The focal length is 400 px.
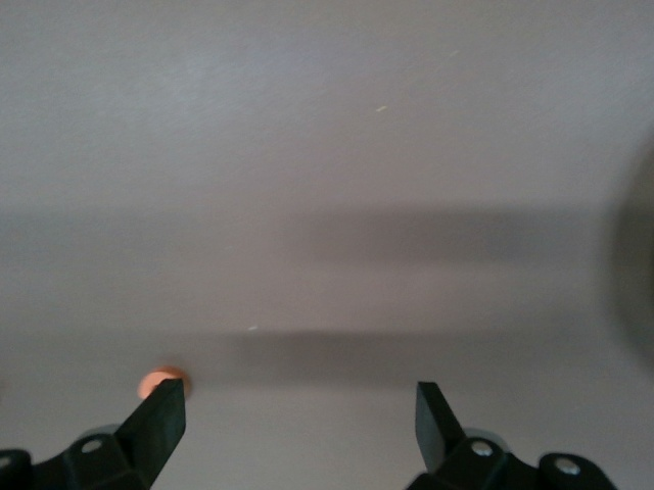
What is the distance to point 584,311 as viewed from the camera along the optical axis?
0.220 metres

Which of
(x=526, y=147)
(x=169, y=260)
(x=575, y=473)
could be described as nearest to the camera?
(x=575, y=473)

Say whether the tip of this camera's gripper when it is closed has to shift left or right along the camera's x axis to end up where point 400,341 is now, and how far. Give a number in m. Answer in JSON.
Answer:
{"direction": "right", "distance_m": 0.052}

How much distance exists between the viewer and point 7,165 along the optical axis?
21.9cm

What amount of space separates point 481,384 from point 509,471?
0.142 m

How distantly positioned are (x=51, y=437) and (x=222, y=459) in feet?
0.374

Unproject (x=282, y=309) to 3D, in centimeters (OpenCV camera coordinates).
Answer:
(-2.7, 3.7, 22.9)

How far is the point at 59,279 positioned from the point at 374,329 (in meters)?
0.188

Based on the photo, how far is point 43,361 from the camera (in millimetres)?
245

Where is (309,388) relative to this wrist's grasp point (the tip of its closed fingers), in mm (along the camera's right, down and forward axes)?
(-2, 26, 76)

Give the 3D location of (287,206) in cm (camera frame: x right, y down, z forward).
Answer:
(-2.3, -2.2, 21.5)

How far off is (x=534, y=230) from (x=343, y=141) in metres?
0.113

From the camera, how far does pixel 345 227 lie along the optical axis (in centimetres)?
21.6

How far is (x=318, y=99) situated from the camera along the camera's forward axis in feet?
0.664

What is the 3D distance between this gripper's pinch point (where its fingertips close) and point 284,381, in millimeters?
80

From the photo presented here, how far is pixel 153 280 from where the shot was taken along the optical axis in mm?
229

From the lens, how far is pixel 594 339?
0.733 feet

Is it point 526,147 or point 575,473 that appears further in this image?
point 526,147

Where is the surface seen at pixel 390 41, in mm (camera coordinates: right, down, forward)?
(30, -102, 195)

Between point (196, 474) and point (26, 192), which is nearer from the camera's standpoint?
point (26, 192)

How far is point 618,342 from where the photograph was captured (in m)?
0.223

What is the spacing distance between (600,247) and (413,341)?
11.3 centimetres

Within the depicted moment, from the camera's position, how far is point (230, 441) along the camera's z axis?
0.251 meters

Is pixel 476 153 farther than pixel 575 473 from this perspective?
Yes

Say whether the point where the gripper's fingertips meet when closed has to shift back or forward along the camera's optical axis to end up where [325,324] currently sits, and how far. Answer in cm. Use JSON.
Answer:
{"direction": "forward", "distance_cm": 6.6}

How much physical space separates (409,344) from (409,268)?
4.6 cm

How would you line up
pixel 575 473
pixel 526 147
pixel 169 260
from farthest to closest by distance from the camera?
pixel 169 260 → pixel 526 147 → pixel 575 473
